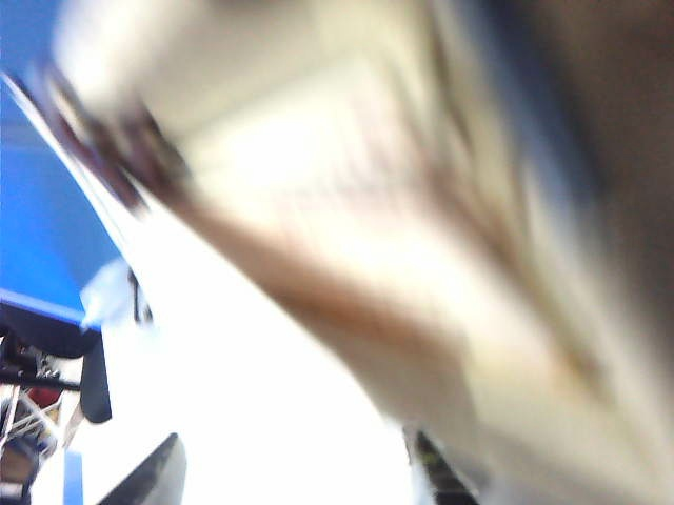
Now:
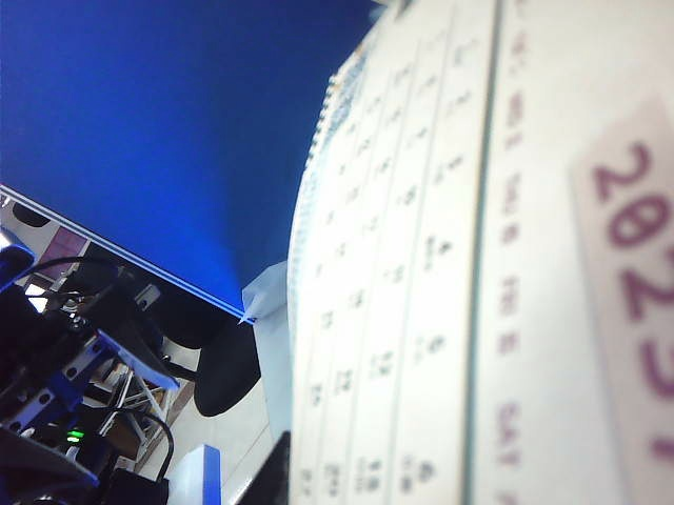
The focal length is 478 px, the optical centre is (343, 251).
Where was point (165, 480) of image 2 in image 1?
[29, 491]
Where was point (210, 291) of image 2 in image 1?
[50, 301]
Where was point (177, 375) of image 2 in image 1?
[57, 389]
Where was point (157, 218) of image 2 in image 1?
out of view
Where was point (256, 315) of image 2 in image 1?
[99, 315]
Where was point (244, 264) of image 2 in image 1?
[80, 267]
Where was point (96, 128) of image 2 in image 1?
out of view
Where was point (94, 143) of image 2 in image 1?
out of view
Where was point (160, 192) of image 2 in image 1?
out of view
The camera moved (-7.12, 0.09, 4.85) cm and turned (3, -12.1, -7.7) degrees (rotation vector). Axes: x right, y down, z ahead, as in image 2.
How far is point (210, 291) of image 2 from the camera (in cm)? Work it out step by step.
Same point in image 1: (50, 301)
Lens distortion: small
With the camera's turn undone = (50, 301) rotated by (-3, 12.1, 7.7) degrees = (168, 291)
Disparity in x = 168 - 210 = -42 px
Pixels from centre = 168 - 343 = -175 px
Depth = (focal length × move right - pixels from centre × move ahead) / disparity = (478 × (-7.12) - (-175) × 4.85) / (-42) = (-3403.36 - (-848.75)) / (-42) = -2554.61 / (-42) = 60.8 cm
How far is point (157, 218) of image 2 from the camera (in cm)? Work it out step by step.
Same point in image 1: out of view, so can't triangulate
Depth ≈ 55.9 cm
